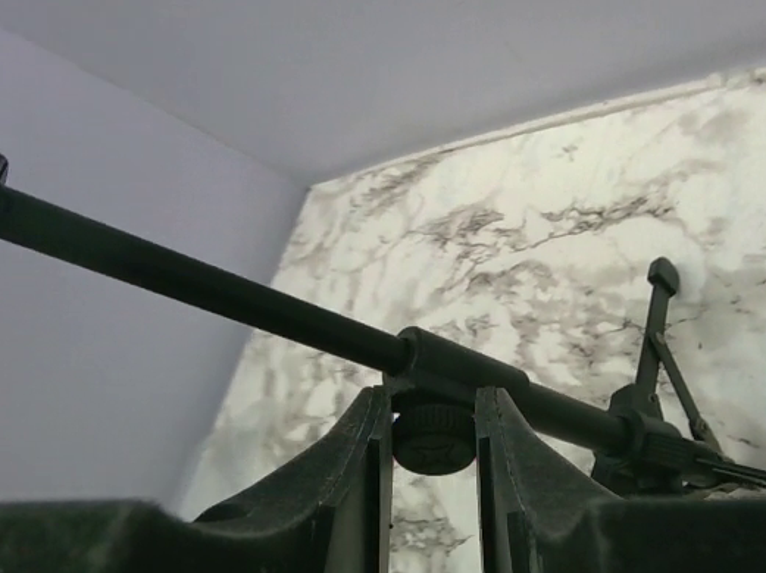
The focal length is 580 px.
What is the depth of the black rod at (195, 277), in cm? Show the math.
True size ≈ 1.1 cm
Opposite edges: (186, 303), (201, 262)
Size in the image = sqrt((201 - 186)^2 + (303 - 262)^2) = 44 px
Distance = focal length * true size / size in the image = 580 * 1.1 / 44 = 14.5 cm
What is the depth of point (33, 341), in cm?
65.7
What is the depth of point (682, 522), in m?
0.033
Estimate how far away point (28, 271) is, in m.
0.650
